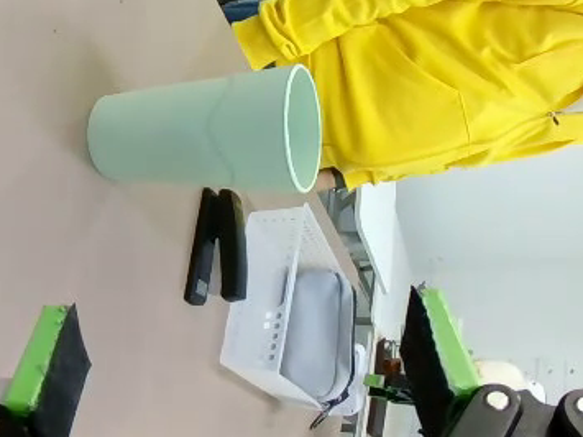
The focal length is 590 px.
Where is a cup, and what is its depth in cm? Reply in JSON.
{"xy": [199, 127], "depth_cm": 39.3}
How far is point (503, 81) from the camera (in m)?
0.81
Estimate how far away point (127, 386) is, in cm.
47.3
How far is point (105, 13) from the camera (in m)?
0.47
